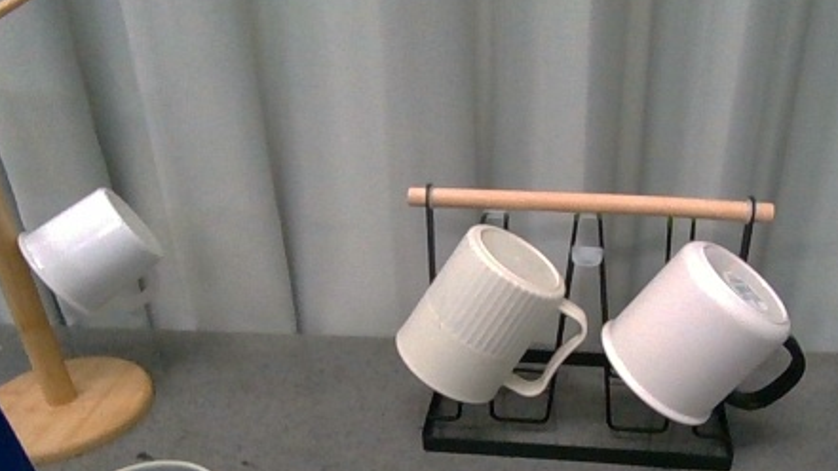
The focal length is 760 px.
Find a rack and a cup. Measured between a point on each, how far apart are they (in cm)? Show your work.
Rack: pixel (588, 416), depth ≈ 59.1 cm
Cup: pixel (495, 293), depth ≈ 46.9 cm
Difference in the image plane ≈ 11.3 cm
Depth difference = 59.1 - 46.9 = 12.2 cm
Straight-line distance = sqrt(difference in the image plane^2 + depth difference^2) = sqrt(11.3^2 + 12.2^2) = 16.6 cm
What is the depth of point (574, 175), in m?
0.616
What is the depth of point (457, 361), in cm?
49.2
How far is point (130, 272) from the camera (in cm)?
54.3
